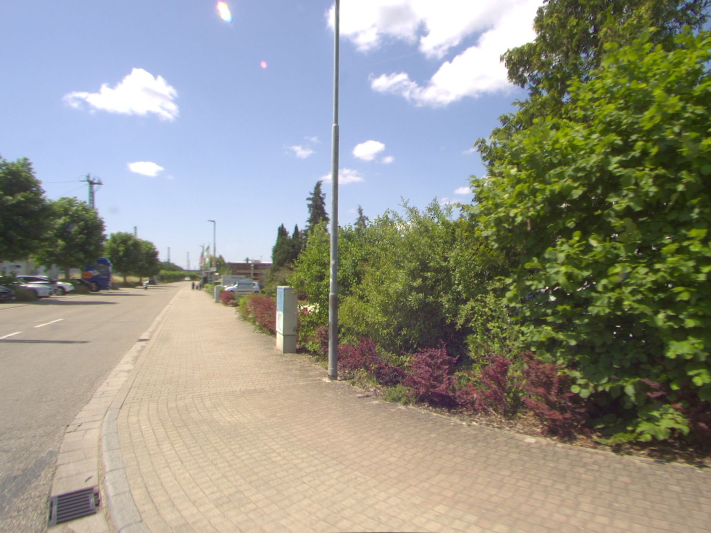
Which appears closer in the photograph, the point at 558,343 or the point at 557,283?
the point at 557,283

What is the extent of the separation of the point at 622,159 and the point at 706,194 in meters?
0.69

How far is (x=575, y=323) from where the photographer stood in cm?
390

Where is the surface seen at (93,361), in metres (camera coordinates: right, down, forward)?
(-4.95, 1.74, 8.60)

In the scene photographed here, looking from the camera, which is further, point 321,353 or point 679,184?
point 321,353

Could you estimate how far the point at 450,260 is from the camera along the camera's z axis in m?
6.20

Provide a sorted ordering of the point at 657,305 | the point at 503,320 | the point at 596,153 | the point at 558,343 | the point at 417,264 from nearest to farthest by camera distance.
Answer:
1. the point at 657,305
2. the point at 596,153
3. the point at 558,343
4. the point at 503,320
5. the point at 417,264

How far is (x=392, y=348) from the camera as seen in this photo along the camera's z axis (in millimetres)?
7081

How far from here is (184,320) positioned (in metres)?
17.0

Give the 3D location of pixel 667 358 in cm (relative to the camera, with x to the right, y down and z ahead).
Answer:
(275, 78, 367)

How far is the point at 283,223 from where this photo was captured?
106 ft

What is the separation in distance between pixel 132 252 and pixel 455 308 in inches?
3132

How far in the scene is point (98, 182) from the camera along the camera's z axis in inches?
2376

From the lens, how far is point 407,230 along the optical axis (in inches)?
221

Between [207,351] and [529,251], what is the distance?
295 inches

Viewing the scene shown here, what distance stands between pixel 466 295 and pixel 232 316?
50.4ft

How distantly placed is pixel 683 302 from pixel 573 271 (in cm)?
81

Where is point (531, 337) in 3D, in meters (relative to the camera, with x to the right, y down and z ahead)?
(1.95, 0.76, 4.70)

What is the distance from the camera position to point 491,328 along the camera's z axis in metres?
5.37

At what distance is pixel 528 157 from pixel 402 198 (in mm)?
2593

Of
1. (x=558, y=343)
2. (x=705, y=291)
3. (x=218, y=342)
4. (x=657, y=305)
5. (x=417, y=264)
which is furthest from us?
(x=218, y=342)

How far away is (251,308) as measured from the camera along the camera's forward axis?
14649 millimetres

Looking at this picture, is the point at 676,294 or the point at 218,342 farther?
the point at 218,342
